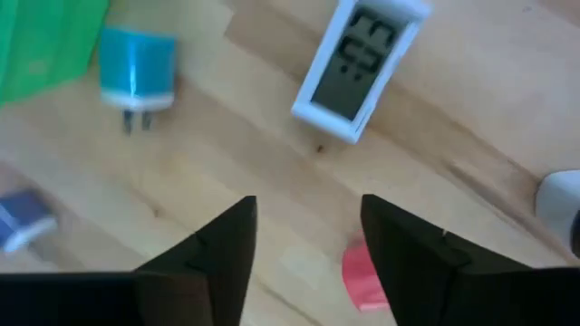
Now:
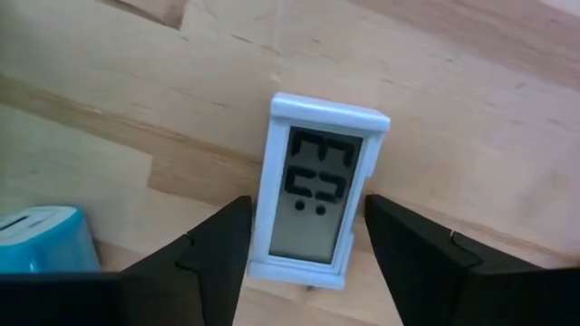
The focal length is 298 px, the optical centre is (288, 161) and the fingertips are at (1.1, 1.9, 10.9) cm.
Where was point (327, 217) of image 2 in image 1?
[360, 84]
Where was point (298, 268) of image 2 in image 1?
[328, 115]
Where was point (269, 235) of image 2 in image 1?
[315, 86]
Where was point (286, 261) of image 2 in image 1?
[322, 108]
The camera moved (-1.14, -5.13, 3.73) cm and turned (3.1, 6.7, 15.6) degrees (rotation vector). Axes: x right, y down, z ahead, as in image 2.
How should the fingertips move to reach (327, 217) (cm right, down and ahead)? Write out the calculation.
In image 1: (360, 84)
Lens distortion: small
Without the rotation = (360, 84) rotated by (-3.1, -6.7, -15.6) degrees = (303, 91)
Shift in y = 91 - 217 = -126 px
Pixels from centre = 91 - 161 = -70 px
Depth = (focal length × move down - pixels from centre × move ahead) / shift = (298 × (-5.13) - (-70) × 3.73) / (-126) = (-1528.74 - (-261.1)) / (-126) = -1267.64 / (-126) = 10.1 cm
Right of the camera = (x - centre x) × depth / focal length = (327 - 288) × 10.1 / 298 = 1.3 cm
Down from the camera = (y - centre y) × depth / focal length = (217 - 161) × 10.1 / 298 = 1.9 cm
Offset = (right, down, depth) - fingertips = (1.3, 1.9, 10.1) - (1.1, 1.9, 10.9) = (0.2, 0.0, -0.8) cm
Is that point where the fingertips would close? yes
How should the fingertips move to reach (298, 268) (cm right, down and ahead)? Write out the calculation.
In image 1: (328, 115)
Lens distortion: small
Without the rotation = (328, 115) rotated by (-3.1, -6.7, -15.6) degrees = (282, 127)
Shift in y = 127 - 268 = -141 px
Pixels from centre = 127 - 161 = -34 px
Depth = (focal length × move down - pixels from centre × move ahead) / shift = (298 × (-5.13) - (-34) × 3.73) / (-141) = (-1528.74 - (-126.82)) / (-141) = -1401.92 / (-141) = 9.9 cm
Right of the camera = (x - centre x) × depth / focal length = (298 - 288) × 9.9 / 298 = 0.3 cm
Down from the camera = (y - centre y) × depth / focal length = (268 - 161) × 9.9 / 298 = 3.6 cm
Offset = (right, down, depth) - fingertips = (0.3, 3.6, 9.9) - (1.1, 1.9, 10.9) = (-0.8, 1.7, -1.0) cm
Is that point where the fingertips would close? maybe
